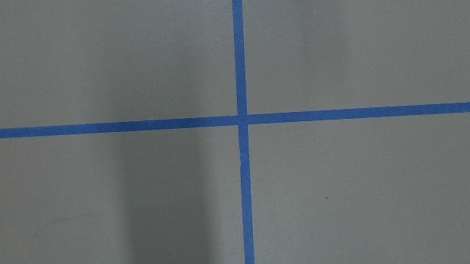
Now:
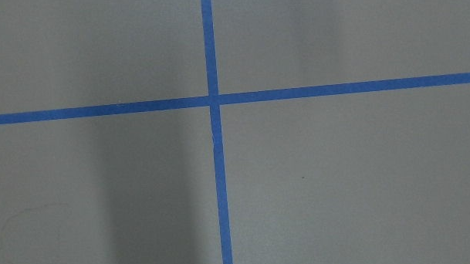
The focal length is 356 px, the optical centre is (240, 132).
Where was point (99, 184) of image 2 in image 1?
[129, 197]
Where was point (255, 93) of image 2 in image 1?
[283, 114]
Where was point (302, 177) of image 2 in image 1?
[326, 197]
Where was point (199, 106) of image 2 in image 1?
[228, 124]
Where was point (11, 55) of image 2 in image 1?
[49, 71]
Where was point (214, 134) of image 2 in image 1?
[241, 153]
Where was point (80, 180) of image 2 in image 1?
[110, 193]
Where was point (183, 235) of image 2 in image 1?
[208, 249]
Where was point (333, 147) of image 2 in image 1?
[357, 168]
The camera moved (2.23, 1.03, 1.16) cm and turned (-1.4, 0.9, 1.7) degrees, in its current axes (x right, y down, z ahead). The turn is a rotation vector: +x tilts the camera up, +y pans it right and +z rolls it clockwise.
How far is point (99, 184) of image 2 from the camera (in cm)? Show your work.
In image 1: (129, 197)
Lens distortion: small
With the camera's turn undone = (129, 197) rotated by (1.4, -0.9, -1.7) degrees = (125, 192)
Parallax in x = 125 - 99 = 26 px
Pixels from centre = 125 - 240 = -115 px
Depth = (focal length * move right - pixels from centre * move ahead) / parallax = (356 * 2.23 - (-115) * 1.16) / 26 = (793.88 - (-133.4)) / 26 = 927.28 / 26 = 35.7 cm
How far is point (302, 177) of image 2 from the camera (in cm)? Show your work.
In image 1: (326, 197)
Lens distortion: small
With the camera's turn undone = (326, 197) rotated by (1.4, -0.9, -1.7) degrees = (322, 185)
Parallax in x = 322 - 302 = 20 px
Pixels from centre = 322 - 240 = 82 px
Depth = (focal length * move right - pixels from centre * move ahead) / parallax = (356 * 2.23 - 82 * 1.16) / 20 = (793.88 - 95.12) / 20 = 698.76 / 20 = 34.9 cm
